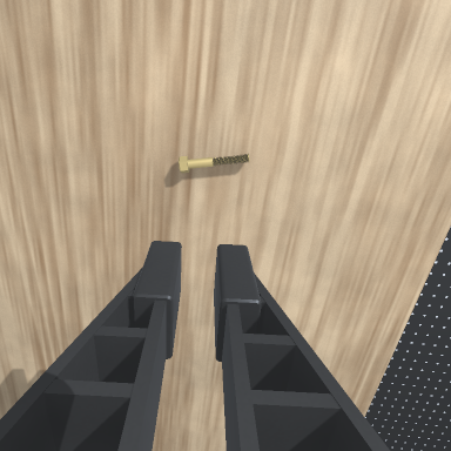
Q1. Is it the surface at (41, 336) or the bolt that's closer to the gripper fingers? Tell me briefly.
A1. the bolt

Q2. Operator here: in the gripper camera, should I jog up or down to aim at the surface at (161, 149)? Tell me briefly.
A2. It has to go up to point at the surface at (161, 149).

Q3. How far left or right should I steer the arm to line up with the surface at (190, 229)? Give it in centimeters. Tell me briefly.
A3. Roughly 0.8 cm left for the surface at (190, 229).

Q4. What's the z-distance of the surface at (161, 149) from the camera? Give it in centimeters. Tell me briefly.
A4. Estimated at 20.5 cm.

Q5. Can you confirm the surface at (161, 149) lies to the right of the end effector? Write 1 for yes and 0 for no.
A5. 0

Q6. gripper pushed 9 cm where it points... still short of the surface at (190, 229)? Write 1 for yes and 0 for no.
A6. 1

